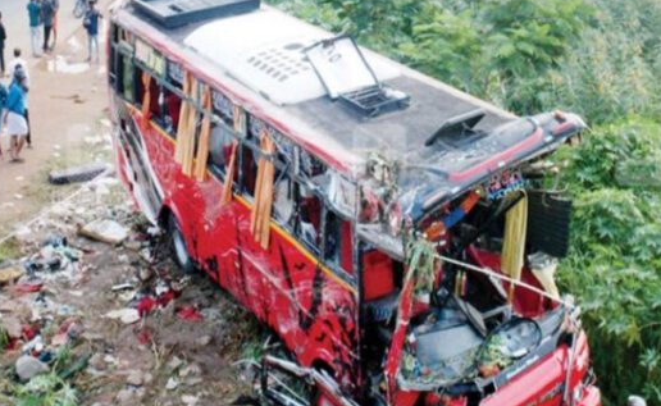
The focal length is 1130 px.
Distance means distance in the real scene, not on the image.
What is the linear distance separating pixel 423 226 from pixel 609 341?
2828mm

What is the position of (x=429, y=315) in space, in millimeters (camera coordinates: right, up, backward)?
(738, -840, -8523)

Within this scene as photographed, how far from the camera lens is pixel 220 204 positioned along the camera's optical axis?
1055cm

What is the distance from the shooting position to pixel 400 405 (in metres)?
7.90

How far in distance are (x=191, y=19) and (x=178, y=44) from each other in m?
0.71

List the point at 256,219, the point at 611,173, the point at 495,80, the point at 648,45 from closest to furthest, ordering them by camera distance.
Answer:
the point at 256,219 < the point at 611,173 < the point at 495,80 < the point at 648,45

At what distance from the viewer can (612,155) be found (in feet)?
38.7

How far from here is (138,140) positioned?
12.7m

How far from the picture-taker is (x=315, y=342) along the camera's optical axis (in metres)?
8.99

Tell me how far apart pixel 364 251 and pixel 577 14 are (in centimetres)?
1064

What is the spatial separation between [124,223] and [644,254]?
247 inches

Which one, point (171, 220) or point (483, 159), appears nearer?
point (483, 159)

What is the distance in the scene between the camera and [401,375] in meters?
7.81

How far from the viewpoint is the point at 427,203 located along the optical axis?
762cm

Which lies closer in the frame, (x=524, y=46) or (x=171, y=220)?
(x=171, y=220)

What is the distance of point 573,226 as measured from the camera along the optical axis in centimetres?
1093

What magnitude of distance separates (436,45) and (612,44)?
2627 millimetres

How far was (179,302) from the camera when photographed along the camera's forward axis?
1159cm

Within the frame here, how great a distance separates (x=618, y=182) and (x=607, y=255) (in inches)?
60.5

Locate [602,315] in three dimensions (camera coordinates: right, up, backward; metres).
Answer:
(2.28, -0.95, -9.67)

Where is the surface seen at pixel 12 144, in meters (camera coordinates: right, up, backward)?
(-4.54, 0.84, -15.95)

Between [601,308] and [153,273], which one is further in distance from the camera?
[153,273]

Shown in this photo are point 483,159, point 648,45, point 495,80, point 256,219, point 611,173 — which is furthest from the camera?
point 648,45
